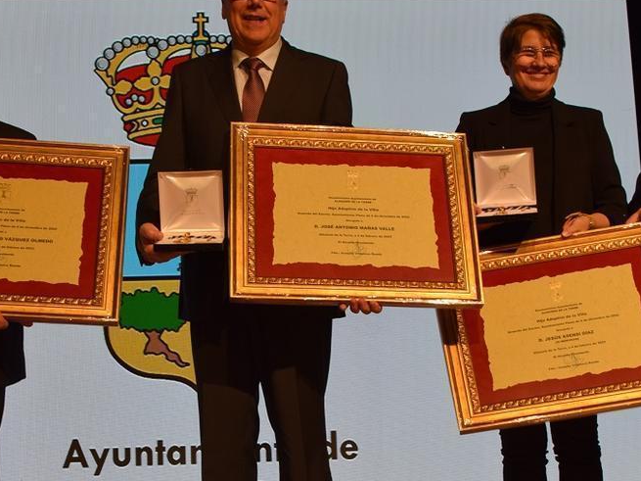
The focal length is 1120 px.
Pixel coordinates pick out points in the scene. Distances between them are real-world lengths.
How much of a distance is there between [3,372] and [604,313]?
1429 millimetres

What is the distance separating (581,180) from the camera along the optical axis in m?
2.89

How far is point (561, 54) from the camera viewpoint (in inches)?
113

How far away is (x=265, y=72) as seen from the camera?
2701 mm

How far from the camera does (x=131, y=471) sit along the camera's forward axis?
14.8ft

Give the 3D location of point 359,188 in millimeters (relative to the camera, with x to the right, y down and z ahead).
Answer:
(89, -118, 2545)

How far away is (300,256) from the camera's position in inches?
96.4

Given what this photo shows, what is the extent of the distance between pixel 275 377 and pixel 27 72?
2.66 m

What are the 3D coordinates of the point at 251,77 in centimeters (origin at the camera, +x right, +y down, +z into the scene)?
(-17, -39, 270)

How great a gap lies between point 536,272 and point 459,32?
2463mm

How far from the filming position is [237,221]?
8.01 feet

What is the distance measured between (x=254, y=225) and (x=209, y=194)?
12 cm

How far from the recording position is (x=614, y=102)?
16.2 feet

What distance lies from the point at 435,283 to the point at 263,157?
477mm

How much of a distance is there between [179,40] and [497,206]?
2.56 metres

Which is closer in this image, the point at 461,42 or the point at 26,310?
the point at 26,310

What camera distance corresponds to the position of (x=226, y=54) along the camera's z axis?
9.04ft

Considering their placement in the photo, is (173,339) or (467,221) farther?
(173,339)

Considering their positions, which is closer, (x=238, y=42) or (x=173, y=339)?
(x=238, y=42)

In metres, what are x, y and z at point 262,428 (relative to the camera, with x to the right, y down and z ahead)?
(-0.24, 0.79, 4.71)

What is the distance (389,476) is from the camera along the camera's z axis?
463cm
